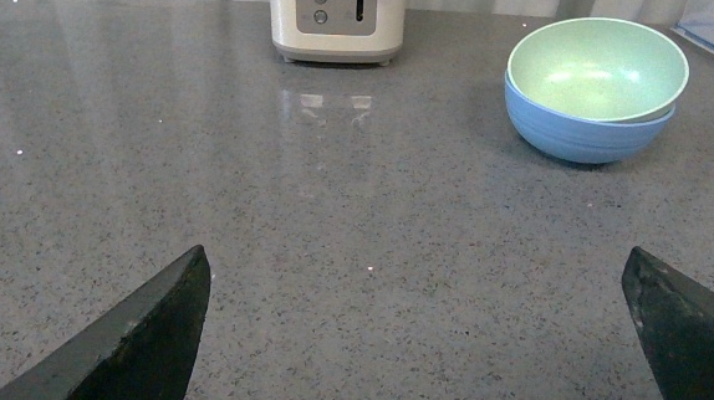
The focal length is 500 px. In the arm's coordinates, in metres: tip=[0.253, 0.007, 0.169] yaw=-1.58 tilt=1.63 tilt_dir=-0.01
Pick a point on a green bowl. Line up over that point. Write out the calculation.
Green bowl: at (591, 68)
Spot straight below the gripper: below the image
Error right in the image ≈ 0.201 m
Error up in the image ≈ 0.362 m
Image right, in the arm's axes = (cos(yaw), sin(yaw)) = (cos(-1.58), sin(-1.58)) = (-0.009, -1.000)
Image up, in the arm's axes = (-sin(yaw), cos(yaw)) = (1.000, -0.009)
Move = error right × image right + error up × image up = 0.201 × (-0.009, -1.000) + 0.362 × (1.000, -0.009) = (0.360, -0.204) m
New position = tip + move = (0.253, 0.007) + (0.360, -0.204) = (0.613, -0.197) m
Length of the move = √(0.360² + (-0.204)²) = 0.414 m
Lined up before moving (within 0.02 m)? 0.414 ≥ 0.02, so no
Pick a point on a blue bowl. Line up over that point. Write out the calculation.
Blue bowl: at (574, 139)
Spot straight below the gripper: below the image
Error right in the image ≈ 0.150 m
Error up in the image ≈ 0.255 m
Image right, in the arm's axes = (cos(yaw), sin(yaw)) = (cos(-1.58), sin(-1.58)) = (-0.009, -1.000)
Image up, in the arm's axes = (-sin(yaw), cos(yaw)) = (1.000, -0.009)
Move = error right × image right + error up × image up = 0.150 × (-0.009, -1.000) + 0.255 × (1.000, -0.009) = (0.254, -0.152) m
New position = tip + move = (0.253, 0.007) + (0.254, -0.152) = (0.507, -0.145) m
Length of the move = √(0.254² + (-0.152)²) = 0.296 m
Lined up before moving (within 0.02 m)? 0.296 ≥ 0.02, so no
